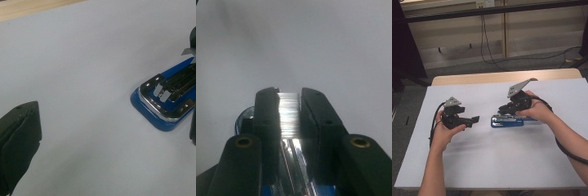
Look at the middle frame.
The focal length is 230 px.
farther from viewpoint the spot at column 364, row 122 vs the spot at column 224, row 45: spot at column 224, row 45
the spot at column 225, row 122 distance to camera (centimetres): 18
Euclidean the spot at column 224, row 45–the spot at column 225, row 122 (centimetres): 9
the spot at column 272, row 138 distance to camera (centimetres): 7
distance from camera to the spot at column 388, row 70 (centimetres): 22
lens-to-spot at column 342, row 104 distance (centimetres): 19
distance camera to the spot at column 277, row 75 (centimetres): 21
